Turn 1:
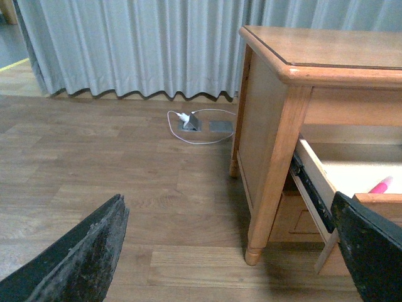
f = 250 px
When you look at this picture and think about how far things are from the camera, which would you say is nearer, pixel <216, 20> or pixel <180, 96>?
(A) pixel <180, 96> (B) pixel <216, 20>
(B) pixel <216, 20>
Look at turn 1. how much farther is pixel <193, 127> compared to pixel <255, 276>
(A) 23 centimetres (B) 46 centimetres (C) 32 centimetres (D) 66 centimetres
(D) 66 centimetres
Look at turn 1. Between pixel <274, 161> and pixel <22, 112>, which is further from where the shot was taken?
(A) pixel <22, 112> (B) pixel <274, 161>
(A) pixel <22, 112>
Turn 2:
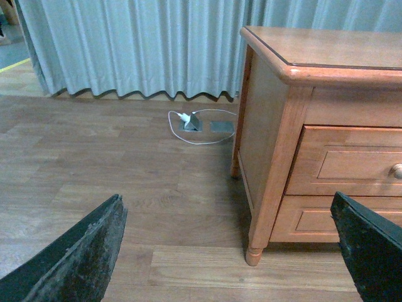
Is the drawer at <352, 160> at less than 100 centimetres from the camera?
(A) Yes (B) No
(A) Yes
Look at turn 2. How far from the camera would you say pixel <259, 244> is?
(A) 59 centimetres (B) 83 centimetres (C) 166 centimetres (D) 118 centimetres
(A) 59 centimetres
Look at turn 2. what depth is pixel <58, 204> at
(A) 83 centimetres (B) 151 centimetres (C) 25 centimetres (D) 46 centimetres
(A) 83 centimetres
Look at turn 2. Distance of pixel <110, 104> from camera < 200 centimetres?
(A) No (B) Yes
(B) Yes
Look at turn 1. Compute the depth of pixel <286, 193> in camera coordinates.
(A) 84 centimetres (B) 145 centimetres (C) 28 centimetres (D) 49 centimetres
(D) 49 centimetres
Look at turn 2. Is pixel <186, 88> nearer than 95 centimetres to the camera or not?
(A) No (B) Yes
(A) No
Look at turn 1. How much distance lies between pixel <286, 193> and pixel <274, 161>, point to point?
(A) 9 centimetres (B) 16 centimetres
(A) 9 centimetres
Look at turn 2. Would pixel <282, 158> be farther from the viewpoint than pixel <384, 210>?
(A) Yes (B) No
(B) No
